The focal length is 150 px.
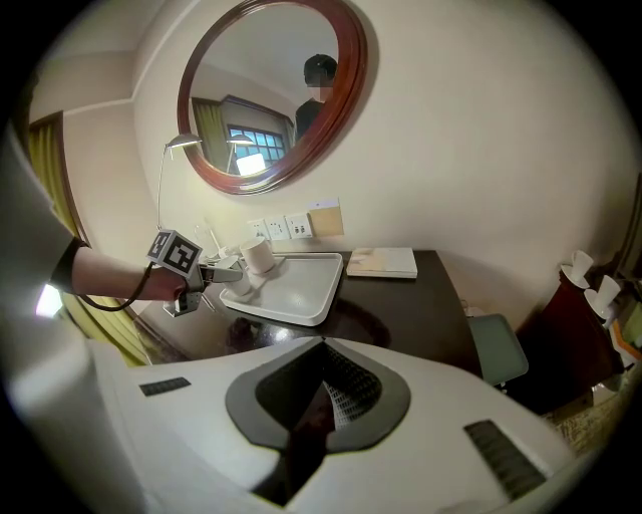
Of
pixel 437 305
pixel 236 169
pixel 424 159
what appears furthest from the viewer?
pixel 236 169

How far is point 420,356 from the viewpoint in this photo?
0.614 feet

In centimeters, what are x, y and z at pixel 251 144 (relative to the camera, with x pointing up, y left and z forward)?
(37.5, 23.0, 39.2)

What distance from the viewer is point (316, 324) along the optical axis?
277mm

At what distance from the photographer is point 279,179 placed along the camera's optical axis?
0.423m

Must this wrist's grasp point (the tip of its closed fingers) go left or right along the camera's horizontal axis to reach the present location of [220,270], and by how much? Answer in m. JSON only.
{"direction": "left", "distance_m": 0.213}

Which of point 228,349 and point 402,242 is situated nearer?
point 228,349

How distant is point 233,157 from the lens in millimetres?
432

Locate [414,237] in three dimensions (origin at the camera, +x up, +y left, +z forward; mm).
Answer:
(67, -275, 407)

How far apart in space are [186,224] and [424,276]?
1.235 meters

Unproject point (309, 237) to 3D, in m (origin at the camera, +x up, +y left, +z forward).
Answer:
(0.080, 0.046, 0.526)

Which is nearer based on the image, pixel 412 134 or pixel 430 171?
pixel 412 134

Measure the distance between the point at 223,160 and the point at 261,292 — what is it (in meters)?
0.512

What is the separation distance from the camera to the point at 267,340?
27.1cm

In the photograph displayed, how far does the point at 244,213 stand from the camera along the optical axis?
56.7 centimetres

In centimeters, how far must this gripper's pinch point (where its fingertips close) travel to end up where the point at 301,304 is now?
22.6

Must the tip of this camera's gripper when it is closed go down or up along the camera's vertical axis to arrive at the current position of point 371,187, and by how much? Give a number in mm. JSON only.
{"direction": "up", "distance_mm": 251}

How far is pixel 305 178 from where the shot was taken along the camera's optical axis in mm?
421

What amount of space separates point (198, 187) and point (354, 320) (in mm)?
869

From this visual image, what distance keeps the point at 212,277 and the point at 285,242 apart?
13.00 inches

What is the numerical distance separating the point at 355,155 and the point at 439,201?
0.840ft

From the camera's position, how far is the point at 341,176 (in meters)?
0.387

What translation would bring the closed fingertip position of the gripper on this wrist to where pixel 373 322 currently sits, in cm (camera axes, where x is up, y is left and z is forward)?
(-6.3, -10.2, 15.4)

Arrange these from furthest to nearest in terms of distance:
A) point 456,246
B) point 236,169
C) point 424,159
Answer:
1. point 236,169
2. point 456,246
3. point 424,159

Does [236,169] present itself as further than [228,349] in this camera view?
Yes

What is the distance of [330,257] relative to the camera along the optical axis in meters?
0.445

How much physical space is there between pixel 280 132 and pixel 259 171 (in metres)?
0.141
